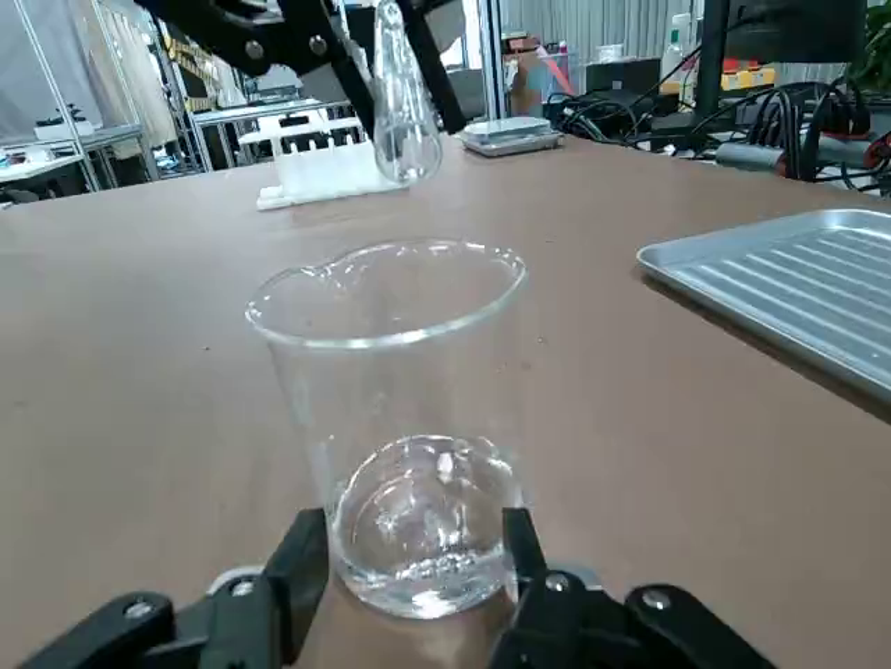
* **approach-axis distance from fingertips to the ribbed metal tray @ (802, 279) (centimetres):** 19
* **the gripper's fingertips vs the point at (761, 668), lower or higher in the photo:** higher
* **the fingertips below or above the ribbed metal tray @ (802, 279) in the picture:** below
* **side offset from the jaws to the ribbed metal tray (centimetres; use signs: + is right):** +23
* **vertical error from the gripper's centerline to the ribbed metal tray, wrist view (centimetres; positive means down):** -7
